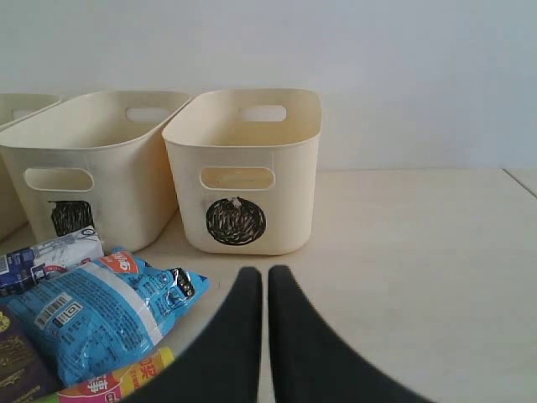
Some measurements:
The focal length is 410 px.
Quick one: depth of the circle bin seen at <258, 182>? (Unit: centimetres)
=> Around 63.7cm
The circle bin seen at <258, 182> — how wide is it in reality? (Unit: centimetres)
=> Around 15.7cm
